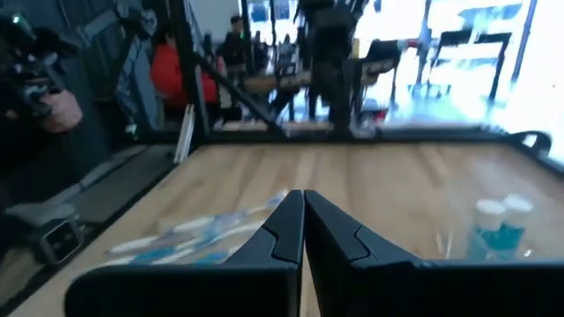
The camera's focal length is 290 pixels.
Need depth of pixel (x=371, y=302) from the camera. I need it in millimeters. 51 millimeters
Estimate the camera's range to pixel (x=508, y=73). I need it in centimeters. 366.6 centimeters
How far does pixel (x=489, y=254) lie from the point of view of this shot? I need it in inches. 10.3 inches
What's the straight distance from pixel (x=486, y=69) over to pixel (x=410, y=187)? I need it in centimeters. 409.5 centimeters
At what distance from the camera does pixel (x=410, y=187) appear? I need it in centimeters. 49.3 centimeters
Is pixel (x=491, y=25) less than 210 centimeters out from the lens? no
